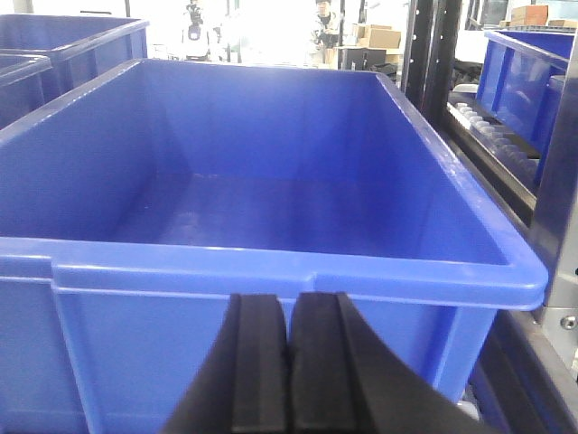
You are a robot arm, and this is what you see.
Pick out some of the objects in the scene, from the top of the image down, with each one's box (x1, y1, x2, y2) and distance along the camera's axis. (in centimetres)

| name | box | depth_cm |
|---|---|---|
| blue plastic bin | [0, 14, 148, 100] | 71.8 |
| blue plastic bin | [477, 31, 573, 156] | 91.6 |
| blue plastic bin | [0, 54, 51, 128] | 57.3 |
| blue plastic bin | [0, 60, 547, 434] | 60.6 |

